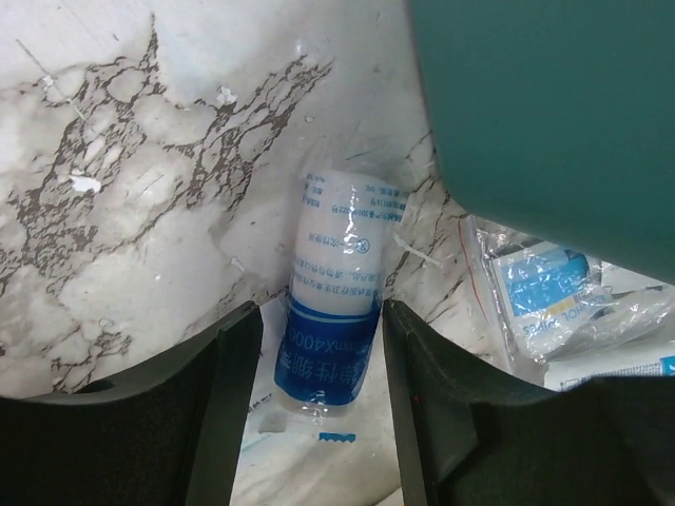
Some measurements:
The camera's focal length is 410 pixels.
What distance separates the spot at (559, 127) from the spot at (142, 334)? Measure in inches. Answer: 5.9 in
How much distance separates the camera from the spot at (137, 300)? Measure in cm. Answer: 15.0 cm
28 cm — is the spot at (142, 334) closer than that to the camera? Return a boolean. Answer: True
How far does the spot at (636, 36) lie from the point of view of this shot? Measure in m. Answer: 0.064 m
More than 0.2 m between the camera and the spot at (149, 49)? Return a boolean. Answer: False
